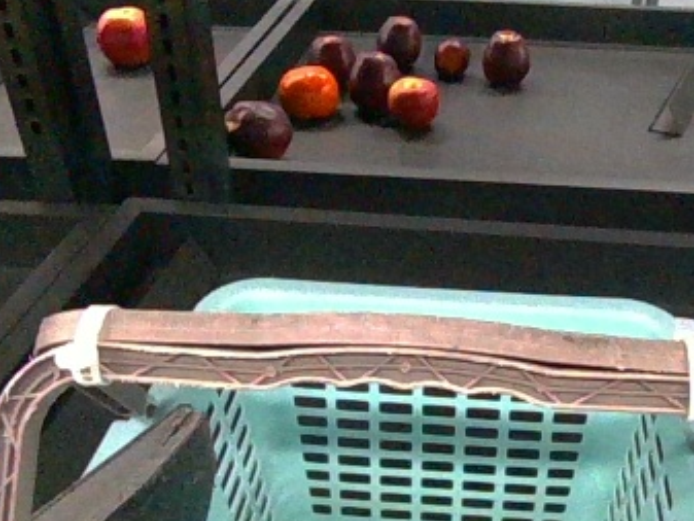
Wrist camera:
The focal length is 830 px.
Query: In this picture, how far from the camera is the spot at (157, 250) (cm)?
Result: Around 86 centimeters.
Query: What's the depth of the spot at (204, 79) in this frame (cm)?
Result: Around 81 centimeters.
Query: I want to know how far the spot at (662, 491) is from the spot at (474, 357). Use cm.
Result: Around 21 centimeters.
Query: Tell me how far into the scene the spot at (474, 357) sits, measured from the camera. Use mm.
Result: Around 258 millimeters.
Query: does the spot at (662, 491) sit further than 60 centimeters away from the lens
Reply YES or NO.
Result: NO.
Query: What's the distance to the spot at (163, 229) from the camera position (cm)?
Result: Around 85 centimeters.
